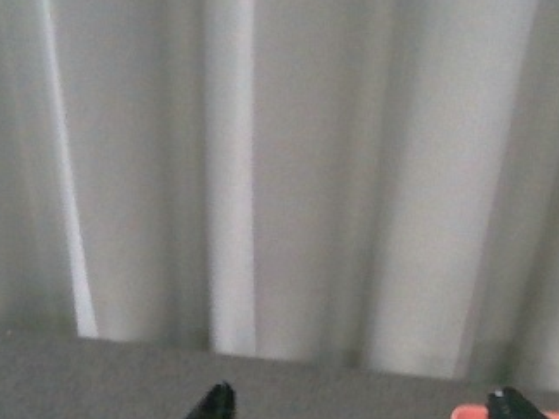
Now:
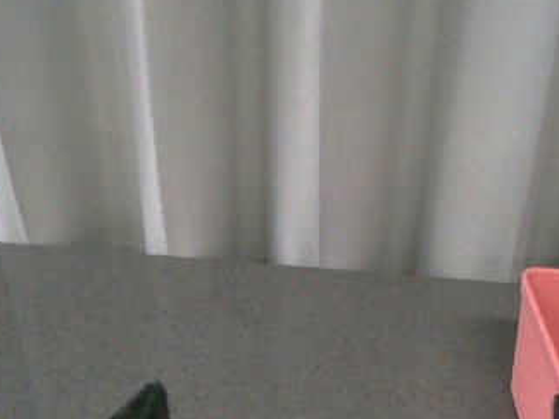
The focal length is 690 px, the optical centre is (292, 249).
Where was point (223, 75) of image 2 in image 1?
[154, 161]
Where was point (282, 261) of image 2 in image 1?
[217, 349]
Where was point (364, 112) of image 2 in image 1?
[302, 208]
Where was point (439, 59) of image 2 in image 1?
[381, 156]
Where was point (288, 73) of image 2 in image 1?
[221, 166]
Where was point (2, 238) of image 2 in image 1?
out of view
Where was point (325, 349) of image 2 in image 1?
out of view
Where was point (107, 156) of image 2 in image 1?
[35, 234]
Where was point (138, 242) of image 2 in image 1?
[69, 320]
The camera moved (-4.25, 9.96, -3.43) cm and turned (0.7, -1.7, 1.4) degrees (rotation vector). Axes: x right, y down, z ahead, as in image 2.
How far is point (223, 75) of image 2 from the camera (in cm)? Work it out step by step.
In image 1: (154, 161)
Lens distortion: small
Corrected for the turn = (154, 161) rotated by (-0.7, 1.7, -1.4) degrees = (173, 173)
Shift in y = 173 - 75 = 98 px
Pixels from centre = 173 - 249 = -76 px
Depth = (focal length * move down - pixels from centre * move ahead) / shift = (690 * 9.96 - (-76) * (-3.43)) / 98 = (6872.4 - 260.68) / 98 = 6611.72 / 98 = 67.5 cm
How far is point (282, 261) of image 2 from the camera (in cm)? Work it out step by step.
In image 1: (217, 349)
Lens distortion: small
Corrected for the turn = (217, 349) rotated by (-0.7, 1.7, -1.4) degrees = (240, 359)
Shift in y = 359 - 261 = 98 px
Pixels from centre = 359 - 249 = 110 px
Depth = (focal length * move down - pixels from centre * move ahead) / shift = (690 * 9.96 - 110 * (-3.43)) / 98 = (6872.4 - (-377.3)) / 98 = 7249.7 / 98 = 74.0 cm
